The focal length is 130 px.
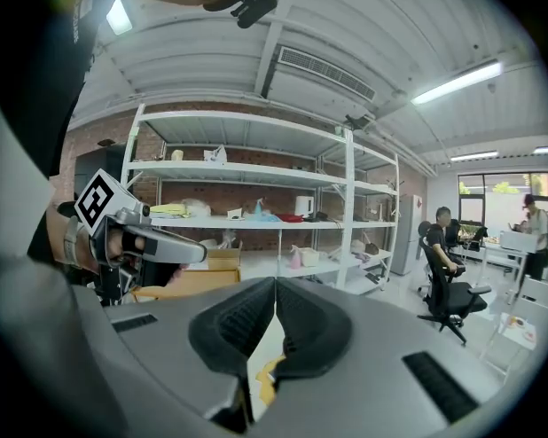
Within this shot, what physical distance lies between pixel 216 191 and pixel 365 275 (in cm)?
232.6

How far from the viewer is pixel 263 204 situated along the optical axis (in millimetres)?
1613

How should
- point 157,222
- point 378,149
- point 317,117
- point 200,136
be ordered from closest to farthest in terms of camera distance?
point 157,222, point 200,136, point 317,117, point 378,149

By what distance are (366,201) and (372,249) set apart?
0.952 meters

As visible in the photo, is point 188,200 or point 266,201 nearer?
point 188,200

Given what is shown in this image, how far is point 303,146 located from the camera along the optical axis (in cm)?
137.8

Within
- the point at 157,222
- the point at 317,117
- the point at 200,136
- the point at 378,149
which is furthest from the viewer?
the point at 378,149

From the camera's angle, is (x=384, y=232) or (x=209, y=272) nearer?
(x=209, y=272)

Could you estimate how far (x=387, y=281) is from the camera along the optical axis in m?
1.699

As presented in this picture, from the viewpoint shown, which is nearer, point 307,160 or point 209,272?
point 209,272

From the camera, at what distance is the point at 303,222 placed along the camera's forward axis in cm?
106.6

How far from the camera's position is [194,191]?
1.392 meters

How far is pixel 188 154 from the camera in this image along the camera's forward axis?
1314 mm

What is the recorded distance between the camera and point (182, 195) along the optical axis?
1357mm

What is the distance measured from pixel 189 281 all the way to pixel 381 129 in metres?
3.046

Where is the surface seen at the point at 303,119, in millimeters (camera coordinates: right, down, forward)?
(422, -1440, 1629)

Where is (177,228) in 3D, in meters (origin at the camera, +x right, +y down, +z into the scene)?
(-1.123, 0.117, 1.385)

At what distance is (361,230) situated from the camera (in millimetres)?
2004

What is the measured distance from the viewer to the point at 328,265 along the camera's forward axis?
48.06 inches

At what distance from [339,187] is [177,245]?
1488 mm

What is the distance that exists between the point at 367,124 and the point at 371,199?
1251 millimetres

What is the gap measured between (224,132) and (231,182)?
0.532 meters

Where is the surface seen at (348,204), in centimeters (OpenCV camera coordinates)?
(70.2, -13.5, 116.7)
